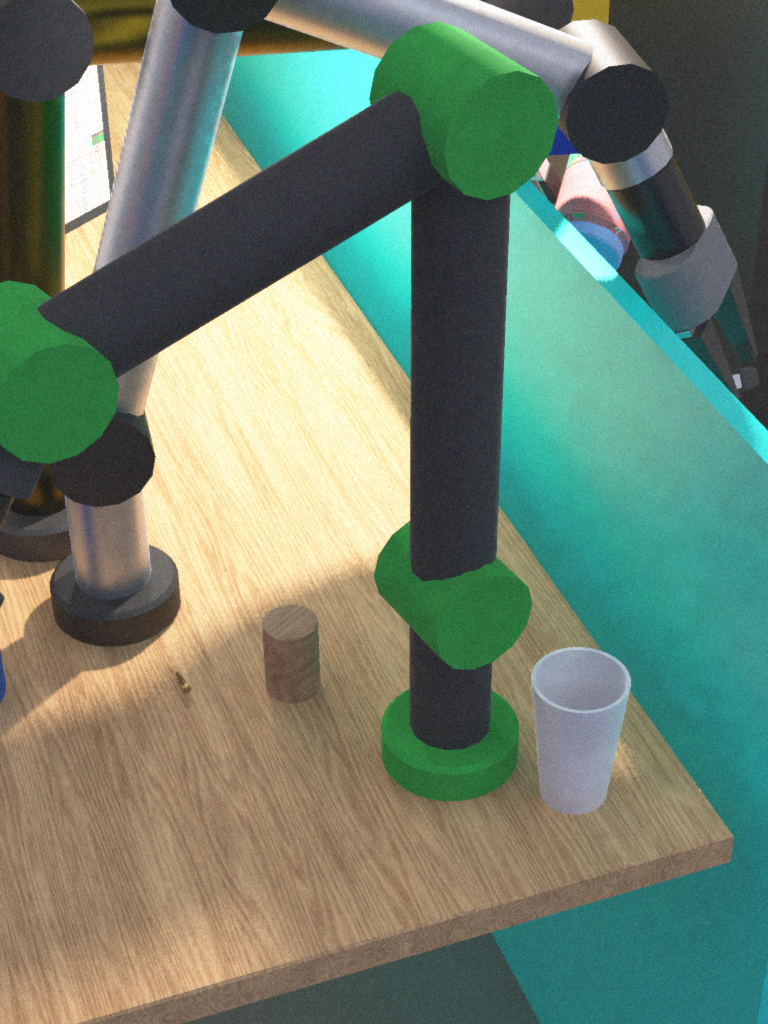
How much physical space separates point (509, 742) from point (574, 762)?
0.220 ft

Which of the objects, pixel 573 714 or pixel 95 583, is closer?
pixel 573 714

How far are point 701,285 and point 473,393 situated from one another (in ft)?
1.18

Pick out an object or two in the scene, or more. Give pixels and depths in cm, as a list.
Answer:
- cylinder [291, 653]: 145.7 cm
- plug [745, 378]: 158.6 cm

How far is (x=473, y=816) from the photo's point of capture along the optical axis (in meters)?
1.39

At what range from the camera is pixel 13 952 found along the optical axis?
1290 millimetres

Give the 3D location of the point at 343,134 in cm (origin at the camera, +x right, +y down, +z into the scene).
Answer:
(-2.4, -22.0, 110.7)

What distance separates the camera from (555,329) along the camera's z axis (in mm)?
1593

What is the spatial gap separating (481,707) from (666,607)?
0.20m

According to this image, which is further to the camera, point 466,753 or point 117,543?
point 117,543

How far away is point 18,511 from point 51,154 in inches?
13.06

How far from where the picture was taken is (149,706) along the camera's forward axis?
1.49 meters

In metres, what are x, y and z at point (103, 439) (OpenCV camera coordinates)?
(-0.211, -0.055, 1.433)

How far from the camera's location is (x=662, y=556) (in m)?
1.49

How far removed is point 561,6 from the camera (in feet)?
4.96

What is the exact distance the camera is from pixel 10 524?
1622 mm

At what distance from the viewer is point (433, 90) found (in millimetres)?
1091

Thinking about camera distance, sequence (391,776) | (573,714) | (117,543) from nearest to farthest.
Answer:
(573,714)
(391,776)
(117,543)
